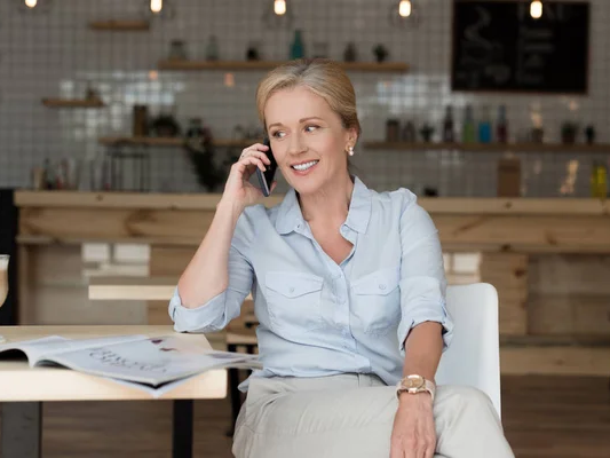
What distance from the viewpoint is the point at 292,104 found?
6.16 ft

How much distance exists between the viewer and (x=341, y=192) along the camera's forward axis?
1.99 metres

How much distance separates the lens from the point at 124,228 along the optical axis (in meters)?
5.57

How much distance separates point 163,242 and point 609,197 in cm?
256

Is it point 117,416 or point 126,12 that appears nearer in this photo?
point 117,416

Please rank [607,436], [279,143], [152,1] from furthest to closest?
[152,1] > [607,436] > [279,143]

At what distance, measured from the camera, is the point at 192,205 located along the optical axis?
5.48 metres

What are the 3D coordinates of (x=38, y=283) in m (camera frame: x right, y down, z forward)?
(-1.54, 0.31, 5.74)

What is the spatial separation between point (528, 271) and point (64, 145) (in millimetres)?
3617

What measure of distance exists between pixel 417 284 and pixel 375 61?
5677 mm

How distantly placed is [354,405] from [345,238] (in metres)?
0.49

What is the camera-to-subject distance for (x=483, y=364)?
189cm

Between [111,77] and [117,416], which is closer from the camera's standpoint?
[117,416]

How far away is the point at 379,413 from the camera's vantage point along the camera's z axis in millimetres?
1515

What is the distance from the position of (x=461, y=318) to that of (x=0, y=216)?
409 centimetres

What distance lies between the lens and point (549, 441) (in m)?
3.77

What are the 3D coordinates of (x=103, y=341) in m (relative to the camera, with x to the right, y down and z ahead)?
(-0.28, 0.16, 1.38)

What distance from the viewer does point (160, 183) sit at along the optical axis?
7.32 metres

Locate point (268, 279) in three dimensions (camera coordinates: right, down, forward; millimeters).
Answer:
(-69, 95, 1863)

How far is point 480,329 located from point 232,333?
1.96 m

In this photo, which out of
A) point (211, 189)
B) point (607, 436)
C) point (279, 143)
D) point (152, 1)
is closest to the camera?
point (279, 143)

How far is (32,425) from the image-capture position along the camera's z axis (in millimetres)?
1400
